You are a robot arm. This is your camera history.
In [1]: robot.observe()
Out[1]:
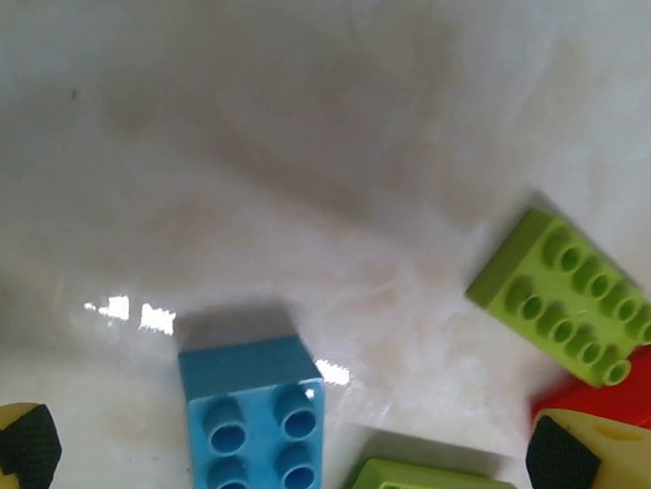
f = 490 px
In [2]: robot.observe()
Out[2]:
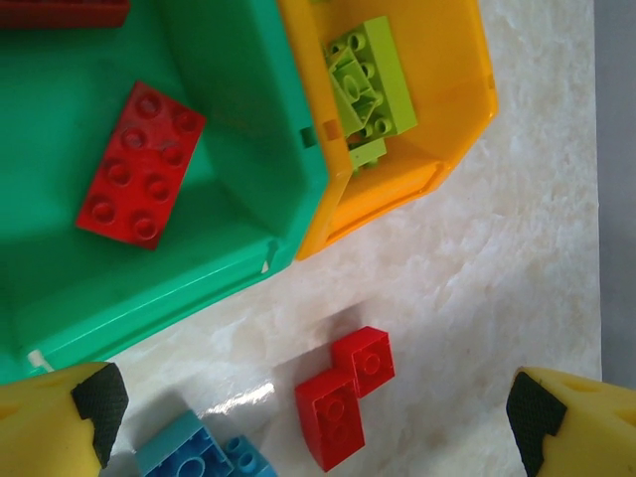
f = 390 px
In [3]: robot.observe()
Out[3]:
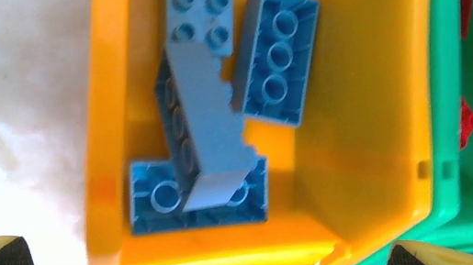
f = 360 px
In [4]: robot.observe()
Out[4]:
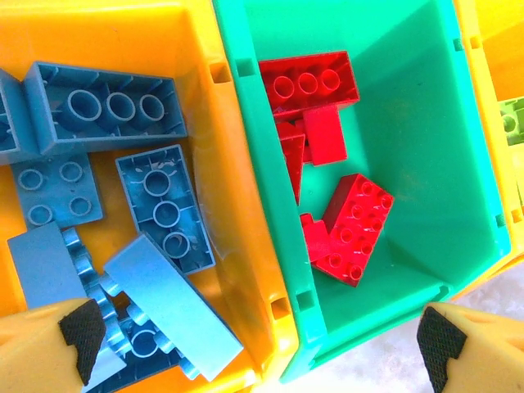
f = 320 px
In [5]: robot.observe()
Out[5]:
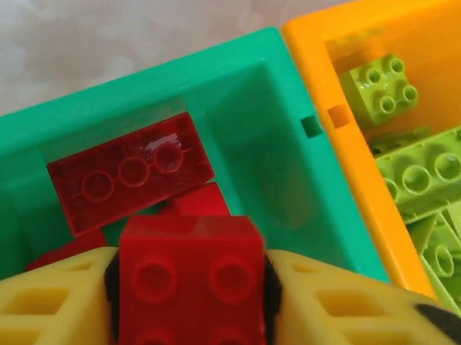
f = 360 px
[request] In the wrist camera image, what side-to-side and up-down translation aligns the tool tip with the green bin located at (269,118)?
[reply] 0.027 m to the right and 0.022 m up
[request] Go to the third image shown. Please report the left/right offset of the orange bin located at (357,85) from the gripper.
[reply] 0.064 m to the right
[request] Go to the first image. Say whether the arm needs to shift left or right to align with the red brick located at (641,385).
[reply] right
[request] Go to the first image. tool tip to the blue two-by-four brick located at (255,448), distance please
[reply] 0.023 m
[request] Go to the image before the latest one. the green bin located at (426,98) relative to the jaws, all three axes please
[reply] 0.090 m to the right, 0.045 m up and 0.110 m forward
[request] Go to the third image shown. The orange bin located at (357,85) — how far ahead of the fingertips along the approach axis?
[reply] 0.077 m
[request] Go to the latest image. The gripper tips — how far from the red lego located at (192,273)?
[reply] 0.016 m
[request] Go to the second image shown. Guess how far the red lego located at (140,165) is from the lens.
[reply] 0.159 m
